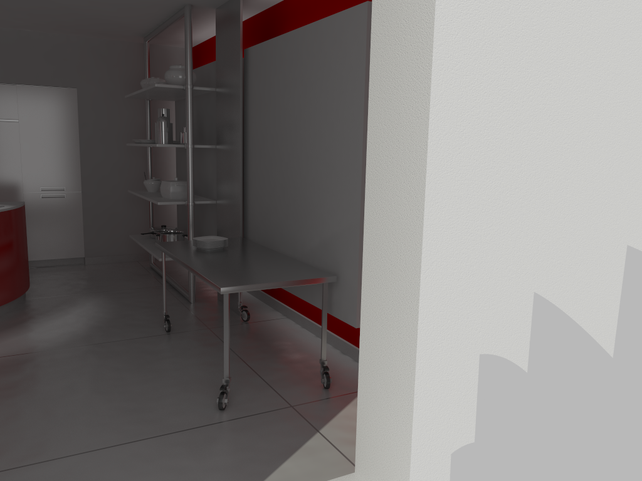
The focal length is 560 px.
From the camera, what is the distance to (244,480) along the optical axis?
7.88 feet

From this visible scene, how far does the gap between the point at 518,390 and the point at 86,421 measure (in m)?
2.18

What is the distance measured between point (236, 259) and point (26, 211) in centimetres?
374

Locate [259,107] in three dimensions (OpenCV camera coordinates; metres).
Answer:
(-0.47, -1.02, 4.27)

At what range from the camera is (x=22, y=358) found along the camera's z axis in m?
3.70

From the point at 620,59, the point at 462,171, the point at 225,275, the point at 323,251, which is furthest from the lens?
the point at 323,251

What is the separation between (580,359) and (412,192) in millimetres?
968

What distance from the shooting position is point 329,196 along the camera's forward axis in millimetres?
3411

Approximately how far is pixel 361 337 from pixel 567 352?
29.1 inches

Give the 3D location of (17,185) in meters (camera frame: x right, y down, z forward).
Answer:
(-3.35, -0.61, 6.13)

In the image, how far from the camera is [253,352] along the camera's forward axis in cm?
390

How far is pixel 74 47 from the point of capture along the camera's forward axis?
619 cm

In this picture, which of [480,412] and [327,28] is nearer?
[480,412]

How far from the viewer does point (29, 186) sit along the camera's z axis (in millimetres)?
6189

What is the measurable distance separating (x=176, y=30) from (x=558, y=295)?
16.7 ft

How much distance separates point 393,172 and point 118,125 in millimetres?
5646

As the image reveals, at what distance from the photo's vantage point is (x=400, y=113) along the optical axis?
1613 mm

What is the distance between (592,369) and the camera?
2041mm

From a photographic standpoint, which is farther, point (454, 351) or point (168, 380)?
point (168, 380)

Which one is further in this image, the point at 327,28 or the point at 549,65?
the point at 327,28

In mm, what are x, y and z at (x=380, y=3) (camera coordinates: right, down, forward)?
(179, -711, 1665)

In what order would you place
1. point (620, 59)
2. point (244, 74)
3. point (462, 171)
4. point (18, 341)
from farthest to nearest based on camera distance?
point (244, 74) → point (18, 341) → point (620, 59) → point (462, 171)

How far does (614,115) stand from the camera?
1.88m
